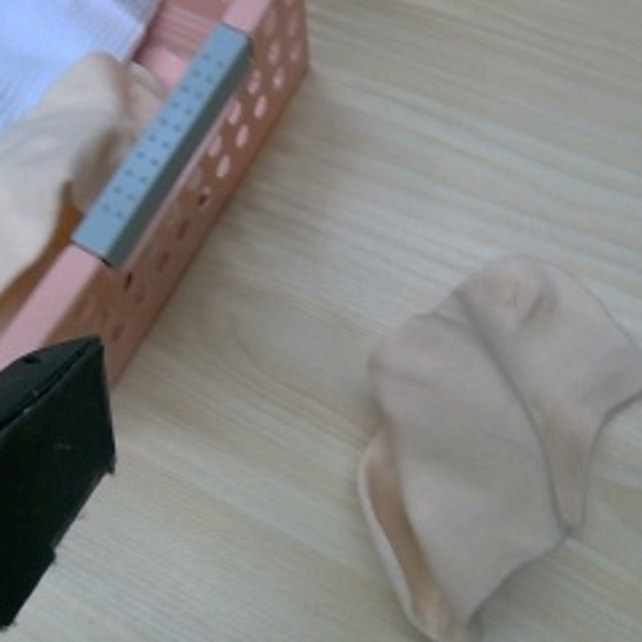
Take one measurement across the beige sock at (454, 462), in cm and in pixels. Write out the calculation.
True size ≈ 12.3 cm
Endpoints: (378, 547), (597, 306)
Size in the image = √((597 - 378)² + (547 - 306)²) = 326 px
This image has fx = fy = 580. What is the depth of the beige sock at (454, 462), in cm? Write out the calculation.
Distance from the camera = focal length · true size / size in the image = 580 · 12.3 / 326 = 21.9 cm
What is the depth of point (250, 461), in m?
0.22
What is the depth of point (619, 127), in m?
0.25
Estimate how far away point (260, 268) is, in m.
0.24
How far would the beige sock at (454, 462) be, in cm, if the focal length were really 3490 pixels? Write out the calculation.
Distance from the camera = focal length · true size / size in the image = 3490 · 12.3 / 326 = 131.7 cm
